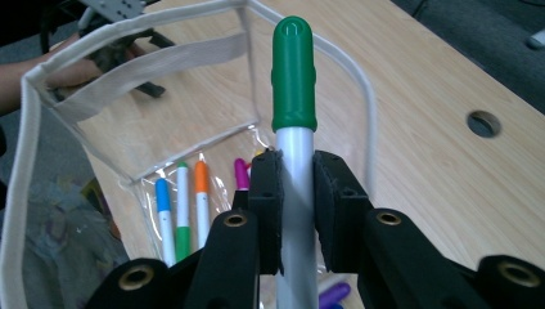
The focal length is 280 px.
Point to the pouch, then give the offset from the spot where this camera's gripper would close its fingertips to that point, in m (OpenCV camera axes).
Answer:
[154, 58], offset (-0.125, -0.102, 0.163)

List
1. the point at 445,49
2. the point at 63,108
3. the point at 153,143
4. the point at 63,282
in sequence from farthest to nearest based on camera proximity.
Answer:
the point at 445,49
the point at 153,143
the point at 63,282
the point at 63,108

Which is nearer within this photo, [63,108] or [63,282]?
[63,108]

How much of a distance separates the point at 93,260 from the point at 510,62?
5.859ft

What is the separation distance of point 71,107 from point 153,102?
21.5 centimetres

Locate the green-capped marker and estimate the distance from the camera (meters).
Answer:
(294, 83), 0.126 meters

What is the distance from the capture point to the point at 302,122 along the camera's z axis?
0.117m

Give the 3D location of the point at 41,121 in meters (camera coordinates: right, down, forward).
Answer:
(-0.161, -0.023, 0.194)

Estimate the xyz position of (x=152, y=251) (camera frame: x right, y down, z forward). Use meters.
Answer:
(-0.147, 0.119, 0.342)

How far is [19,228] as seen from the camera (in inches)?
6.35

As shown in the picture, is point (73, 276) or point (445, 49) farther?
point (445, 49)

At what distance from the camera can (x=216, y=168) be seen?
39.1cm

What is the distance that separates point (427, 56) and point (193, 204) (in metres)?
0.453

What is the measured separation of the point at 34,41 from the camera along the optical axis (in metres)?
1.403

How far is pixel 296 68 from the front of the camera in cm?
12.9

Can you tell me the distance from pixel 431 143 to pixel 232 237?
16.41 inches

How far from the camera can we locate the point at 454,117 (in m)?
0.422

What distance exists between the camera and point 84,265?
13.87 inches

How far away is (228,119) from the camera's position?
428 millimetres
